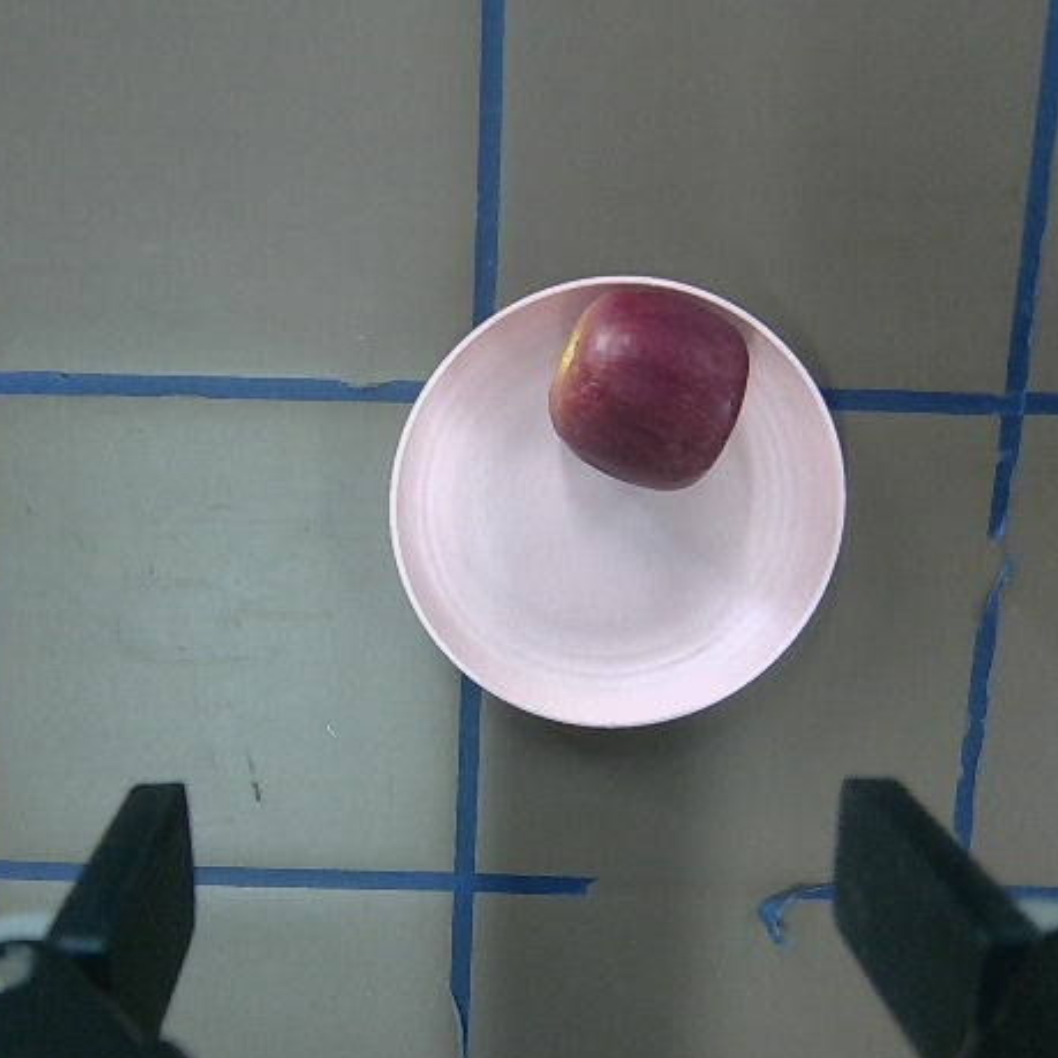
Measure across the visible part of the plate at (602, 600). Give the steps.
Actual size ≈ 19.7 cm
Edge pixels: (390, 502), (844, 502)
Apparent size = 844 - 390 = 454 px
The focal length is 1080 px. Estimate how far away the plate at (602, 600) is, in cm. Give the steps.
Distance = focal length × actual size / apparent size = 1080 × 19.7 / 454 = 46.9 cm
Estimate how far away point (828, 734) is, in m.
0.514
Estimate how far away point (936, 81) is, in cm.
46.3
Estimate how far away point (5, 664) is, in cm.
51.3
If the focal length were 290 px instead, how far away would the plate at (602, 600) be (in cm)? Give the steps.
Distance = focal length × actual size / apparent size = 290 × 19.7 / 454 = 12.6 cm
